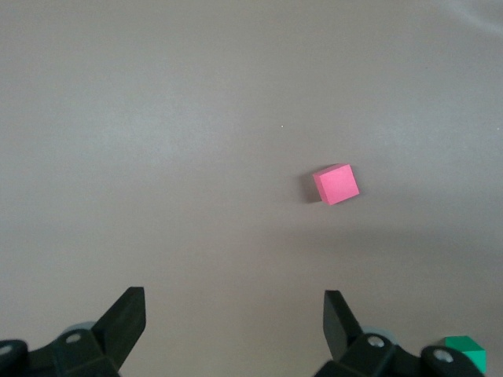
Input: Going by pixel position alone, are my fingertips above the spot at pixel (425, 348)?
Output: Yes
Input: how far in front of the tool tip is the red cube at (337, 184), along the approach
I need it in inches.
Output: Around 15.7in
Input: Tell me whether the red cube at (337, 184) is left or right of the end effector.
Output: Right
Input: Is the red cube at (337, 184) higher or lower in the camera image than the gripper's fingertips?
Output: Higher
